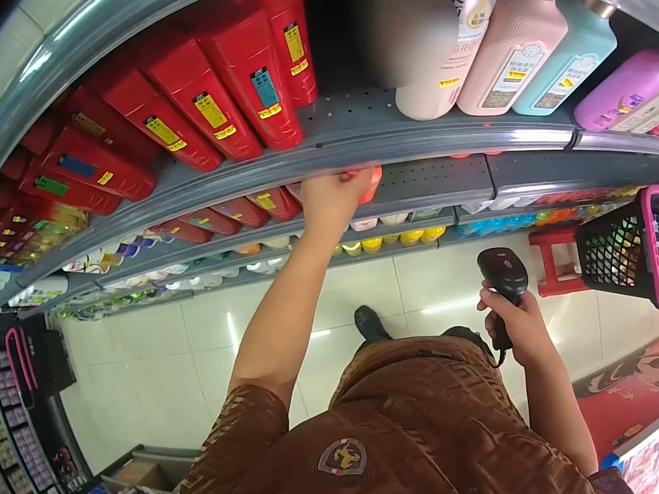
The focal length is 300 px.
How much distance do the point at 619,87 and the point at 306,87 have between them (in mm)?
395

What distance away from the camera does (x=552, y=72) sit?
0.707 feet

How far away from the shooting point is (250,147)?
324 millimetres

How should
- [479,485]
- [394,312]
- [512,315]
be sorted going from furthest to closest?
[394,312]
[512,315]
[479,485]

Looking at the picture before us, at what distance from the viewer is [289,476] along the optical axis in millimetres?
194

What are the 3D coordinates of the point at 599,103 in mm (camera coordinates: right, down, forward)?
(347, -215, 250)

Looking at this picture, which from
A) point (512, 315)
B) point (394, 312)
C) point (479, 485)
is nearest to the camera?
point (479, 485)

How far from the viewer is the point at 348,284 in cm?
138.3

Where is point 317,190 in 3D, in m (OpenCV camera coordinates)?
(-0.019, -0.080, 0.424)

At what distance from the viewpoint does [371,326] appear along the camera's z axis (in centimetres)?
134.6

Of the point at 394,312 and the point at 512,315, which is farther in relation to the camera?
the point at 394,312

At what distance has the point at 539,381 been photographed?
30.5 cm

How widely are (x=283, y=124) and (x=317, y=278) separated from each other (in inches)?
8.16

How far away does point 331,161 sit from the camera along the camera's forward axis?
0.40 meters

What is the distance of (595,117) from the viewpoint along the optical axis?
0.893ft

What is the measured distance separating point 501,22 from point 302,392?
62.78 inches

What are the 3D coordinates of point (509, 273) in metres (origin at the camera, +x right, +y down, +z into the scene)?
(0.246, 0.032, 0.360)

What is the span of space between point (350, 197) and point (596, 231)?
96.6cm

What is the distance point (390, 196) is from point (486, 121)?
1.202ft

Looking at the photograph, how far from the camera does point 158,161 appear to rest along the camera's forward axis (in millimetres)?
366

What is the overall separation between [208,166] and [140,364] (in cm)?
179.0
